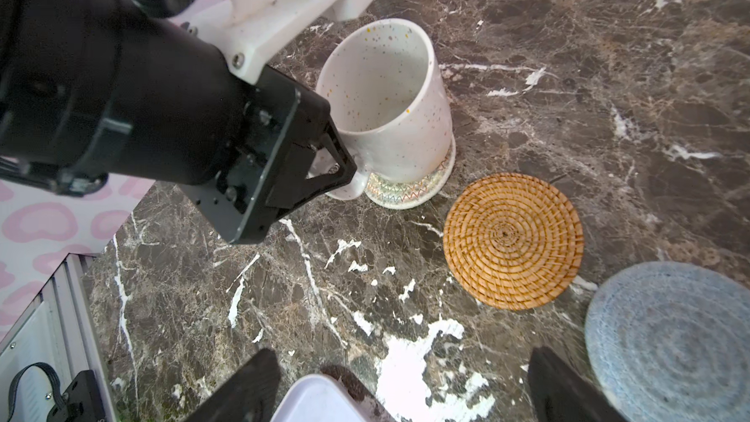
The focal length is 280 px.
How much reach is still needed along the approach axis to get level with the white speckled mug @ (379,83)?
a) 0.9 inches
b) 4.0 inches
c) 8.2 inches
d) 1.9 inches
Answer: c
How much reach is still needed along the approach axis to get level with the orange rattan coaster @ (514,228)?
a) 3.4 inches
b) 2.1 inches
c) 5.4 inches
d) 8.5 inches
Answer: c
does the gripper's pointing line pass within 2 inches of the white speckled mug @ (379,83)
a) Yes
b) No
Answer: b
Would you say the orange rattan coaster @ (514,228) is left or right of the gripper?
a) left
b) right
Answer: b
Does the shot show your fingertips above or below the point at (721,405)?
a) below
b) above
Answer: b
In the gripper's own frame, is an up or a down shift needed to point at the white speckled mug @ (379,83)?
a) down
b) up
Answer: b
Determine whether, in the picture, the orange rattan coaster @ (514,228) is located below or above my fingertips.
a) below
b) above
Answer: b
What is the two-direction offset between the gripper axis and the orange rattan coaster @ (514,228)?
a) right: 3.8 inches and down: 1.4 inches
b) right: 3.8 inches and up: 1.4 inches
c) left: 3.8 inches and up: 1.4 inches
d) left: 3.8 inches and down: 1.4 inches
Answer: a
